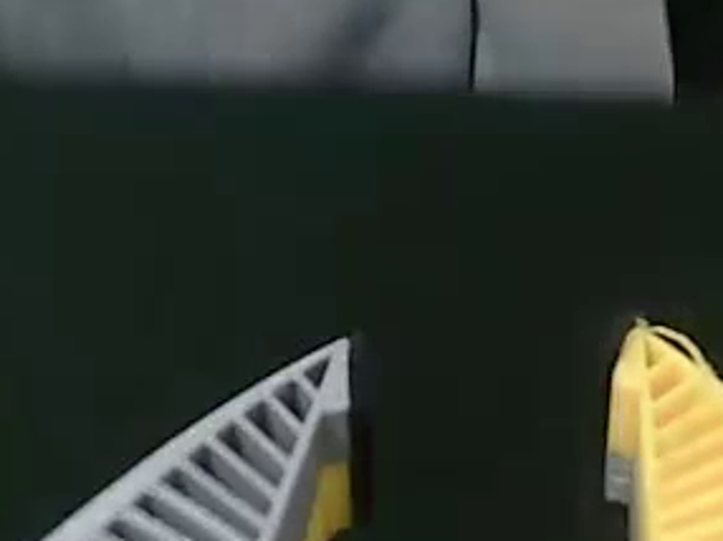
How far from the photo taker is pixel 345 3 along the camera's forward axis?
0.538 m

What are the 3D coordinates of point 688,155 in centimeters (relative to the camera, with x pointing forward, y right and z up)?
(43.5, 12.7, 4.4)

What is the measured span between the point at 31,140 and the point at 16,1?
0.114 metres

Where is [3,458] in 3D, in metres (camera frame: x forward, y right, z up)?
(0.327, -0.097, -0.051)

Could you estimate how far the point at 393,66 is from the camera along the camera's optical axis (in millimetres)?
562

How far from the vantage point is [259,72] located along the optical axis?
1.834 ft

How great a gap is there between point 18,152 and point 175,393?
0.163 metres

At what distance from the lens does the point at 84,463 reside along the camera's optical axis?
32.4 centimetres

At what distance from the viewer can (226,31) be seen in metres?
0.547

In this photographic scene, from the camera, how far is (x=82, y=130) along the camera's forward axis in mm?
471

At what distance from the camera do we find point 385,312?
369 millimetres

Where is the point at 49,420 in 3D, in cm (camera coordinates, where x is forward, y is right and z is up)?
(33.8, -8.8, -4.2)

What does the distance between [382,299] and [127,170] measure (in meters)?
0.129

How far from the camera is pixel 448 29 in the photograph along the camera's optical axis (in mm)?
549

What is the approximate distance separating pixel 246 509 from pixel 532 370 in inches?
9.76

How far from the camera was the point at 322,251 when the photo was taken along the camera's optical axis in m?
0.397
